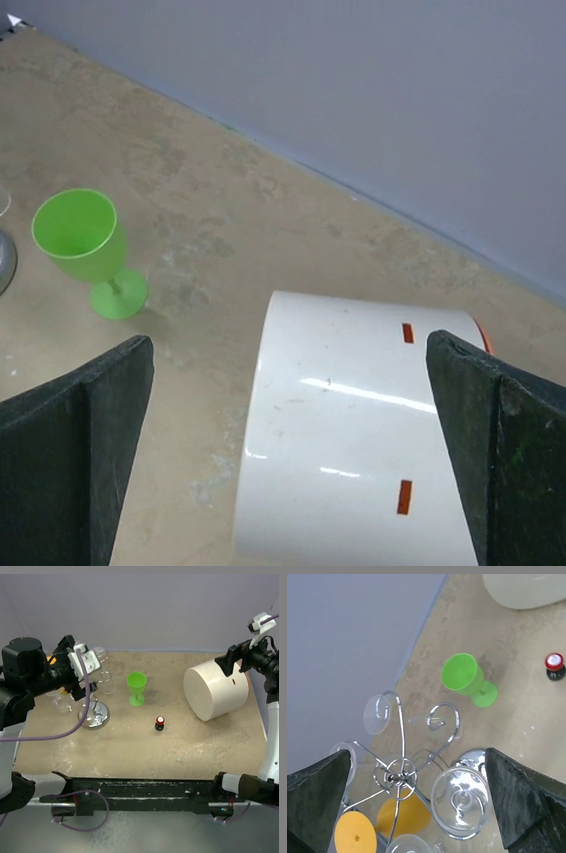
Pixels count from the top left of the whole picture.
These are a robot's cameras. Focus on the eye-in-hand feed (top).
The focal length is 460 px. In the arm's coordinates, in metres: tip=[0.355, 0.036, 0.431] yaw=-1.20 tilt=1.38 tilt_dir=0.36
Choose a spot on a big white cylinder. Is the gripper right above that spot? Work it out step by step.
Big white cylinder: at (360, 412)
Going straight down, the gripper lands at: (273, 437)
Offset right in the picture: about 0.058 m
Offset up in the picture: about 0.016 m
Picture right, in the arm's axes = (cos(yaw), sin(yaw)) = (cos(-1.20), sin(-1.20)) = (0.362, -0.932)
Picture up, in the arm's axes = (-sin(yaw), cos(yaw)) = (0.932, 0.362)
Move = offset right * picture right + offset up * picture up = 0.058 * (0.362, -0.932) + 0.016 * (0.932, 0.362) = (0.036, -0.048) m
Goal = tip + move = (0.355, 0.036) + (0.036, -0.048) = (0.391, -0.012) m
Length of the move = sqrt(0.036^2 + (-0.048)^2) = 0.060 m
Lined up (within 0.02 m)? 0.060 >= 0.02, so no
